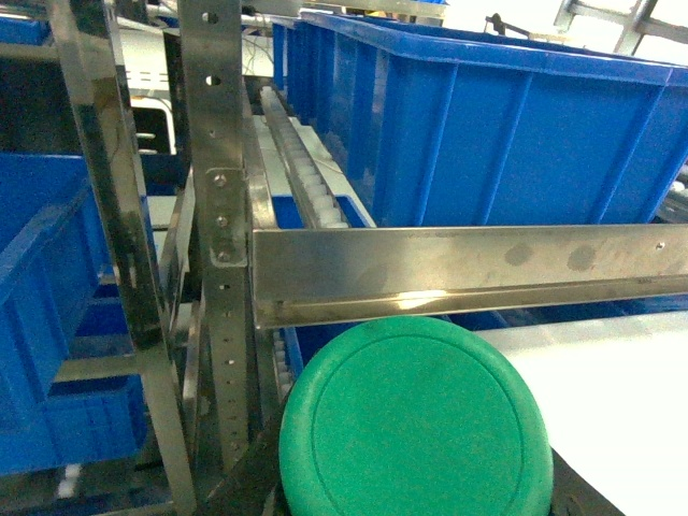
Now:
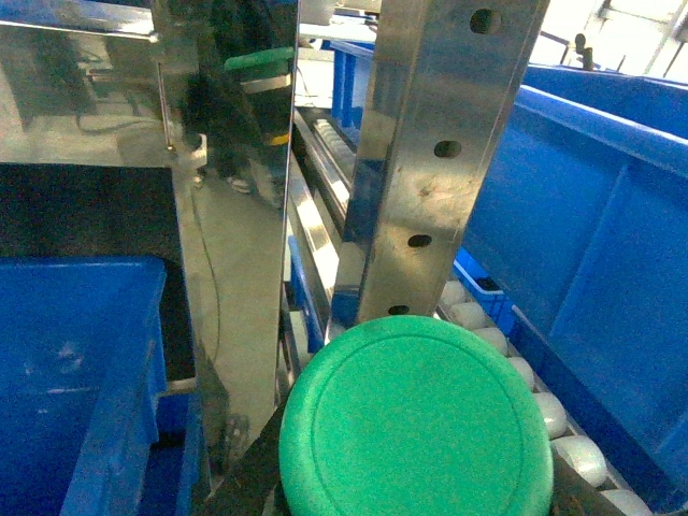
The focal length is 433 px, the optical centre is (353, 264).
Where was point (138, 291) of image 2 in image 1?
[81, 166]
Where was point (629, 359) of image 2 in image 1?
[362, 166]
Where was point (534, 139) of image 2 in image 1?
[336, 47]
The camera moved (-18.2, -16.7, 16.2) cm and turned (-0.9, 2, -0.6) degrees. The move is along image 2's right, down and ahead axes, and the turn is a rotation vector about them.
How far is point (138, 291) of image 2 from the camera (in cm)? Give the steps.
Match in image 1: (81, 166)
Lens distortion: small
Without the rotation = (81, 166) rotated by (0.9, -2, 0.6) degrees = (59, 153)
Shift in y = 153 − 291 = -138 px
Pixels from centre = 153 − 264 = -111 px
Depth = (focal length × move down − pixels from centre × move ahead) ÷ shift = (433 × (-16.7) − (-111) × 16.2) ÷ (-138) = (-7231.1 − (-1798.2)) ÷ (-138) = -5432.9 ÷ (-138) = 39.4 cm
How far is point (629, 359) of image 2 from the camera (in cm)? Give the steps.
Match in image 1: (362, 166)
Lens distortion: small
Without the rotation = (362, 166) rotated by (0.9, -2, 0.6) degrees = (348, 159)
Shift in x = 348 − 629 = -281 px
Pixels from centre = 348 − 353 = -5 px
Depth = (focal length × move right − pixels from centre × move ahead) ÷ shift = (433 × (-18.2) − (-5) × 16.2) ÷ (-281) = (-7880.6 − (-81)) ÷ (-281) = -7799.6 ÷ (-281) = 27.8 cm
